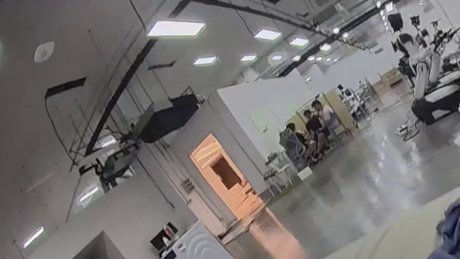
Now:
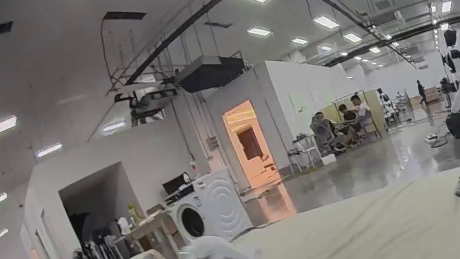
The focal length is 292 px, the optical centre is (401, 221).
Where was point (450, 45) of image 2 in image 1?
[398, 30]
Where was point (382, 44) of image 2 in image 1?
[331, 40]
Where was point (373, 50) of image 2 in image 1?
[323, 47]
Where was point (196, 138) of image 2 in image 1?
[170, 185]
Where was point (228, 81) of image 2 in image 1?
[186, 120]
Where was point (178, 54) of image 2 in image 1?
[129, 107]
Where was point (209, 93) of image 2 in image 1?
[171, 137]
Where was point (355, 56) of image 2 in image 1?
[308, 58]
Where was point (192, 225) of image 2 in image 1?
out of view
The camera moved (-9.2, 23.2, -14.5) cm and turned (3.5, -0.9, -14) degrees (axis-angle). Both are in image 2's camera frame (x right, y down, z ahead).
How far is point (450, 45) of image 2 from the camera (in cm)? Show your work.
Same point in image 1: (398, 30)
Lens distortion: too large to triangulate
Estimated depth ≈ 361.0 cm
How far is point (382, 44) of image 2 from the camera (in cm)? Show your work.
Same point in image 1: (331, 40)
Lens distortion: too large to triangulate
Estimated depth ≈ 675.4 cm
